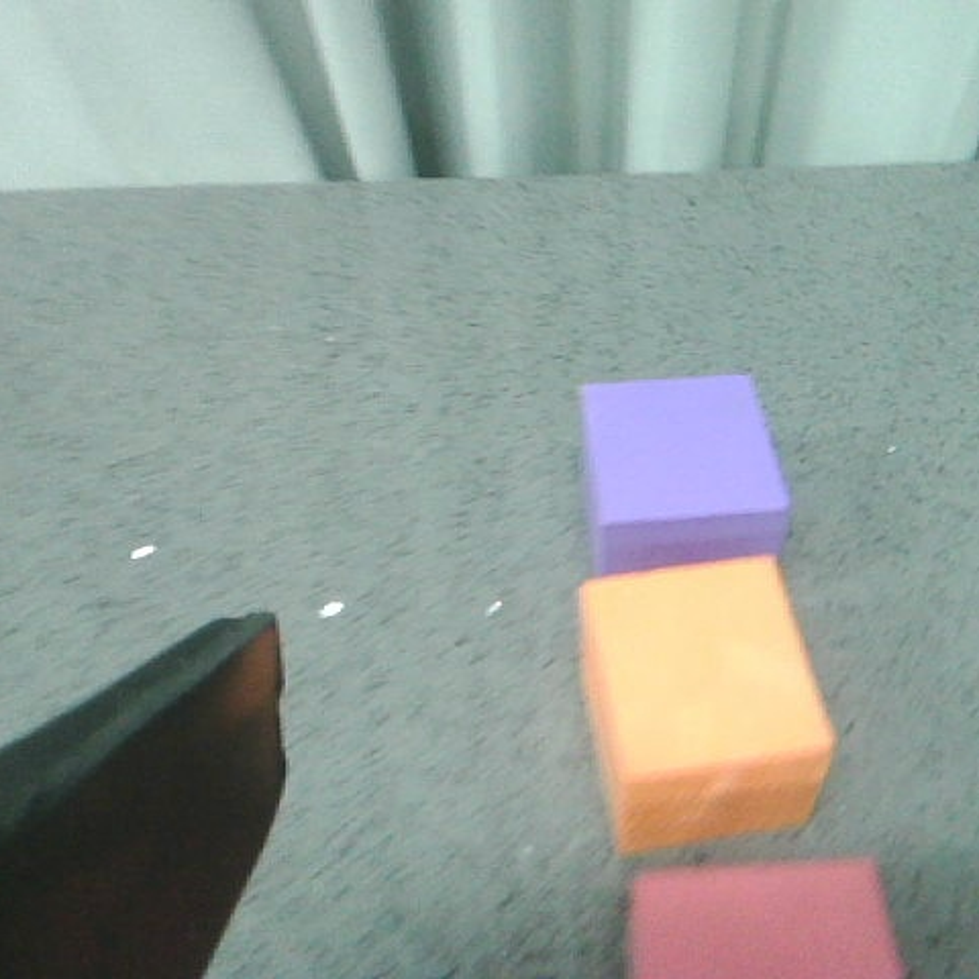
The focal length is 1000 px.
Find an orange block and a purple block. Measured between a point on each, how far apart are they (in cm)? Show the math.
Orange block: pixel (712, 733), depth ≈ 26.4 cm
Purple block: pixel (682, 468), depth ≈ 32.2 cm
Gap across the image ≈ 6.9 cm
Depth gap = 32.2 - 26.4 = 5.8 cm
Total distance = √(gap across the image² + depth gap²) = √(6.9² + 5.8²) = 9.0 cm
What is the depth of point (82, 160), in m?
0.494
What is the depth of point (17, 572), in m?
0.357
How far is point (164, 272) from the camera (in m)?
0.463
